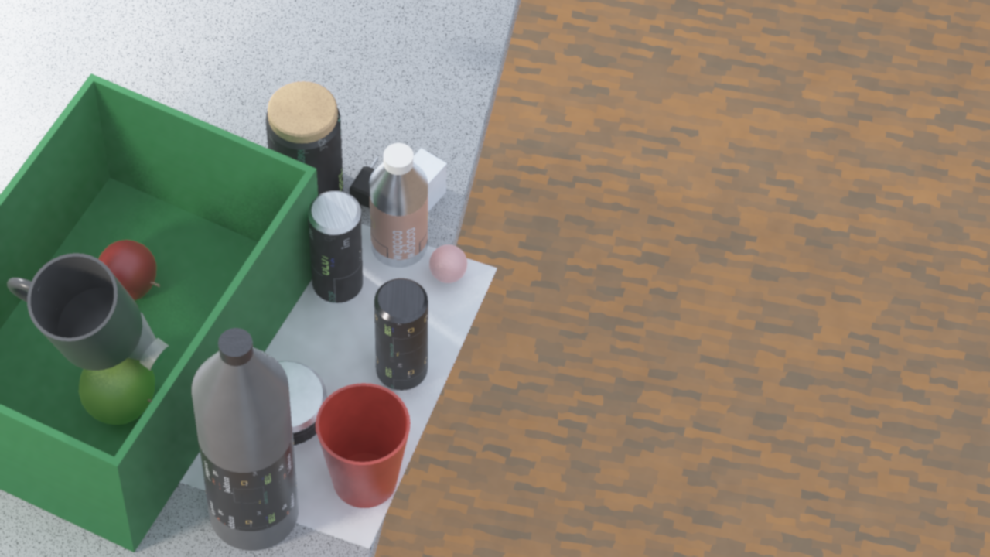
Operator: Report the depth difference of point (834,35) with respect to the jar at pixel (308,131).
A: 7.8 feet
B: 4.6 feet
C: 22.7 feet
D: 13.3 feet
Robot: B
Operator: Depth of the can at pixel (336,247) from the viewer?
A: 4.3 feet
B: 8.4 feet
Robot: B
Operator: The bottle at pixel (246,444) to the jar at pixel (308,131), how far?
A: 10.3 feet
B: 2.7 feet
C: 5.2 feet
D: 1.3 feet
Robot: D
Operator: the depth at point (55,214)?
A: 37.5 feet
B: 18.0 feet
C: 8.7 feet
Robot: C
Operator: What's the camera's distance to the bottle at pixel (246,444)?
A: 7.6 feet
B: 13.0 feet
Robot: A
Operator: Which one's nearer, point (70,521) or point (467,352)?
A: point (70,521)
B: point (467,352)
Robot: A
Operator: Depth reading at point (119,441)?
A: 8.4 feet
B: 5.6 feet
C: 3.7 feet
Robot: A
